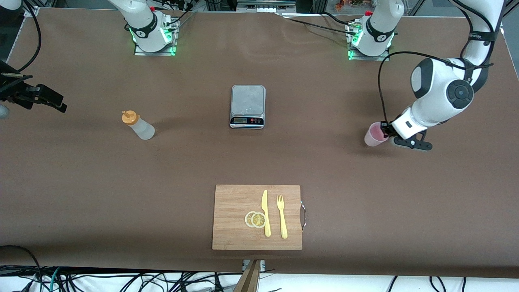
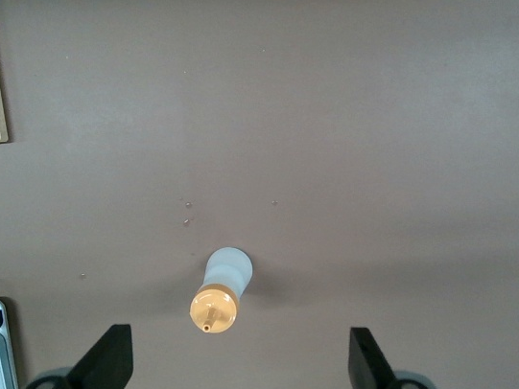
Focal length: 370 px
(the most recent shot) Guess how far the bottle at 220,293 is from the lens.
16.3 inches
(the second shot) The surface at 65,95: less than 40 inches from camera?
yes
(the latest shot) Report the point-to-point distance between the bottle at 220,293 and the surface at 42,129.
15.2 inches
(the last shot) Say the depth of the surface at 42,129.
22.3 inches
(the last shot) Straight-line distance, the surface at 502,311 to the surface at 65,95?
29.5 inches
